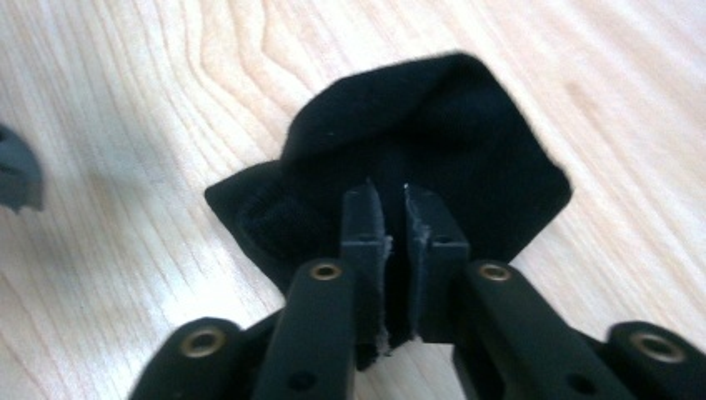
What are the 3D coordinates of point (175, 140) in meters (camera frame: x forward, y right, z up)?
(0.130, -0.064, 0.021)

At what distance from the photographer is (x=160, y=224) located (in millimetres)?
119

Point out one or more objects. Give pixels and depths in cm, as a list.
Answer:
- bunched black sock [432, 125]: 9.3 cm

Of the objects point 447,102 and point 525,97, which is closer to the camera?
point 447,102

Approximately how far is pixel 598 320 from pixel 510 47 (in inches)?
4.47

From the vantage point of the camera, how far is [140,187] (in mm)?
123

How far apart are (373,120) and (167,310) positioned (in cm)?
8.4

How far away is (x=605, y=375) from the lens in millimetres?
47

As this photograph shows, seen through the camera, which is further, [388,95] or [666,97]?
[666,97]

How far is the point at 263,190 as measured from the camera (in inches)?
3.73

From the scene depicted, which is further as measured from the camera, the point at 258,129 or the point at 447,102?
the point at 258,129

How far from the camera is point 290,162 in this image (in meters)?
0.094

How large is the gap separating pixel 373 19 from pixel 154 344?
0.148 m

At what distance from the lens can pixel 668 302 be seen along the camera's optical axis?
122 mm

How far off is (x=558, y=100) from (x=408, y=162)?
94mm

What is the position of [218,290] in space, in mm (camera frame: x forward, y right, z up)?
(113, -42, -29)

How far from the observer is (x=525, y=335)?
0.055 metres

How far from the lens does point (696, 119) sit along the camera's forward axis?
0.150 meters
